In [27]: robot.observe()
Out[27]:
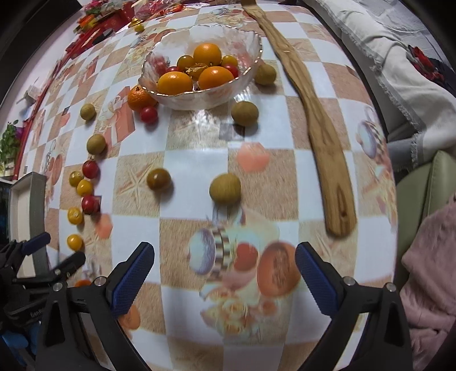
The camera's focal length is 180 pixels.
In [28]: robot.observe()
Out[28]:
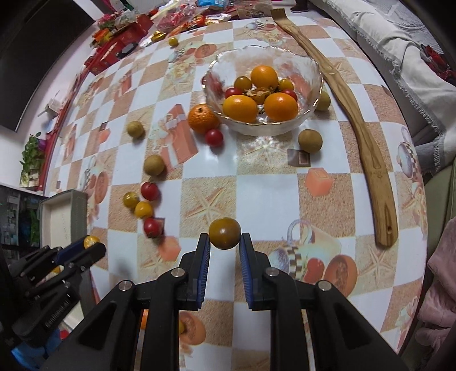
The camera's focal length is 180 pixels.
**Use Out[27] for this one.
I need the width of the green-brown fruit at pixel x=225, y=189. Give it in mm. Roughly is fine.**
Approx. 25 mm

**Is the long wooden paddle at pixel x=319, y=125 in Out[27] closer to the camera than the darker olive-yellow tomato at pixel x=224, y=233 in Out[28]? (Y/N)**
N

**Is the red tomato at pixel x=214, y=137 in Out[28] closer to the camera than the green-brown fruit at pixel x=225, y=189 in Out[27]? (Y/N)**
N

